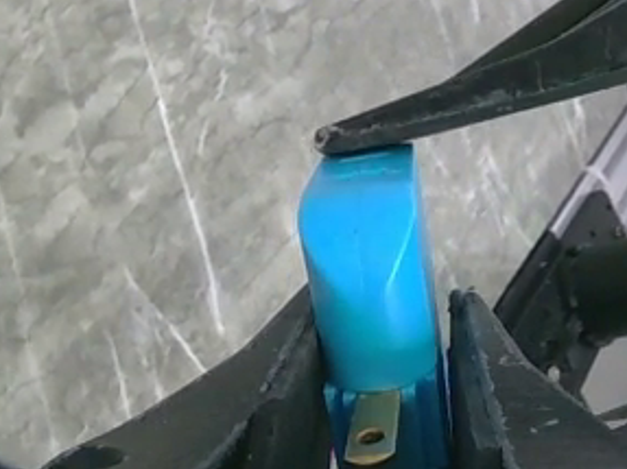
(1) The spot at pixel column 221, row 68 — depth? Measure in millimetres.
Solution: 393 mm
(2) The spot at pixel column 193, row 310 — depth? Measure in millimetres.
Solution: 351 mm
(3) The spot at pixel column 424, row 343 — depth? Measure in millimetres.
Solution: 122 mm
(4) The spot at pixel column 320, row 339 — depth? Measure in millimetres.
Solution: 125 mm
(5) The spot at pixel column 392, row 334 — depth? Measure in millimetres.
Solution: 119 mm
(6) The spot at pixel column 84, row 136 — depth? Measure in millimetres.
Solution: 336 mm
